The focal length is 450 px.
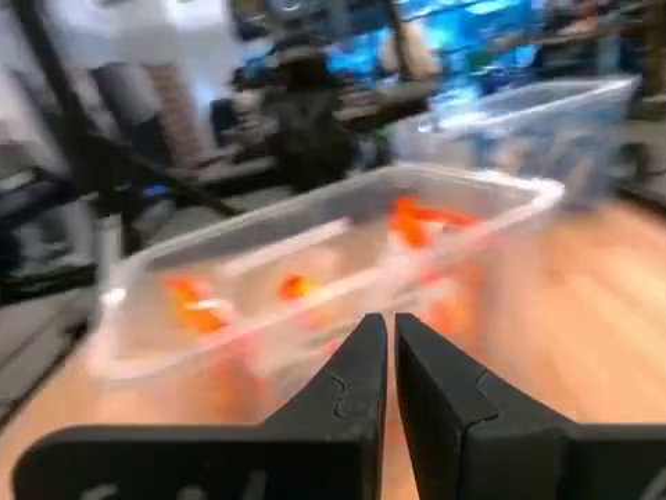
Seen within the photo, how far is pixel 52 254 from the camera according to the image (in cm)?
82.9

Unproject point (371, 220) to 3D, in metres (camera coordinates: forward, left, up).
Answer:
(0.402, -0.034, 0.026)

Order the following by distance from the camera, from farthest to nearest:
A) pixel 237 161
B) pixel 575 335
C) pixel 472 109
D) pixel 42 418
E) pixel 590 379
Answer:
pixel 237 161
pixel 472 109
pixel 42 418
pixel 575 335
pixel 590 379

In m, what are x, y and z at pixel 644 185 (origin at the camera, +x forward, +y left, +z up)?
(0.549, -0.391, 0.081)

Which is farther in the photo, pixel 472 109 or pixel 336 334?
pixel 472 109

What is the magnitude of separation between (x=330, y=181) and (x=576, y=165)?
0.355m

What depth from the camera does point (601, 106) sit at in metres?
0.509

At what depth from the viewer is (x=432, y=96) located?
106.2cm

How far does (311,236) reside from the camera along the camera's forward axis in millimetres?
394

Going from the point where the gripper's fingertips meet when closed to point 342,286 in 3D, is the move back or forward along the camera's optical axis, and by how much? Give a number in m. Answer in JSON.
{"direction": "forward", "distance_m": 0.124}

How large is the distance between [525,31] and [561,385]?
491.3 cm

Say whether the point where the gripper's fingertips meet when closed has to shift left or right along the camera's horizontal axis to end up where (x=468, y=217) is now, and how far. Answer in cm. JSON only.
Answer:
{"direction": "right", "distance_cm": 7.9}

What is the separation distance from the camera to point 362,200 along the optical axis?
397 millimetres

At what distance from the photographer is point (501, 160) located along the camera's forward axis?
525 millimetres

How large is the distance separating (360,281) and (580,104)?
423mm

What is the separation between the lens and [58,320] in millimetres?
673

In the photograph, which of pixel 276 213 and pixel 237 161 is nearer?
pixel 276 213

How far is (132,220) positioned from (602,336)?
707 millimetres

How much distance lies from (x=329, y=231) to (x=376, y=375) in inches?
12.83

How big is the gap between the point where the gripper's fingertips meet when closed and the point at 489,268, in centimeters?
16.6

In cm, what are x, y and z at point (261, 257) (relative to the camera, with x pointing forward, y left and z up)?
(38.6, 6.0, -0.7)

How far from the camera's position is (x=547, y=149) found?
530mm

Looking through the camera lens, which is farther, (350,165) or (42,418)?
(350,165)

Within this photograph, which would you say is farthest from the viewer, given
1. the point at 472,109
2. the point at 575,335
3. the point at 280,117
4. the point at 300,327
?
the point at 472,109

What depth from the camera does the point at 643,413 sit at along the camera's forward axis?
27.2 cm

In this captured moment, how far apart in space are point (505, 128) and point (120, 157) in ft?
1.900

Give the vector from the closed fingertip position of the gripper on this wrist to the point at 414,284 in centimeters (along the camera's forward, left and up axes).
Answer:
(13.5, -3.0, 0.1)
